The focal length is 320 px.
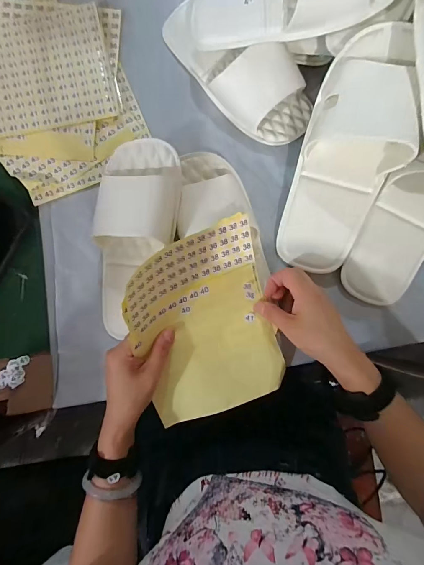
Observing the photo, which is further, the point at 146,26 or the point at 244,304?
the point at 146,26

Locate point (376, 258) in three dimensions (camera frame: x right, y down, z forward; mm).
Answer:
(204, -30, 402)

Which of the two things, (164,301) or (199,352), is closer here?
(164,301)

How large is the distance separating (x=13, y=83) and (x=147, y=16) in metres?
0.197

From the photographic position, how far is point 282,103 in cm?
43.0

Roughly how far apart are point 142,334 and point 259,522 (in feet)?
0.660

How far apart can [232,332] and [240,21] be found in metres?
0.363

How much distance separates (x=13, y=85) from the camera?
0.411 m

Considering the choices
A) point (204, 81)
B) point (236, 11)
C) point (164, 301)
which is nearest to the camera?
point (164, 301)

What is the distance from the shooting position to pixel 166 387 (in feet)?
1.256

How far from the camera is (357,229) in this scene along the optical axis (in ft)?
1.291

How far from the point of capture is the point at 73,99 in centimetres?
41.5

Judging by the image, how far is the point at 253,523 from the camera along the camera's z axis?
26.9 cm

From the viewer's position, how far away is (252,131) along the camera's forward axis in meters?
0.422

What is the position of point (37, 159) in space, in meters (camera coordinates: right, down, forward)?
(-0.221, -0.156, 0.410)

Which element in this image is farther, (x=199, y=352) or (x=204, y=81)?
(x=204, y=81)

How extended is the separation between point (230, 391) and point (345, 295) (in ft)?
0.625

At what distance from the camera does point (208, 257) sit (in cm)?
35.9

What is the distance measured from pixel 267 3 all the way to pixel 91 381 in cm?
48.4

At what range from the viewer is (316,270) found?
404 millimetres

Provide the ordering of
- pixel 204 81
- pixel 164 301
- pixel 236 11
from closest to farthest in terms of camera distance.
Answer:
pixel 164 301 < pixel 236 11 < pixel 204 81

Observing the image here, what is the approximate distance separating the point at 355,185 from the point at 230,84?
19.7 centimetres

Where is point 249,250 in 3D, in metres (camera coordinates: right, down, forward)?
(0.044, -0.037, 0.379)
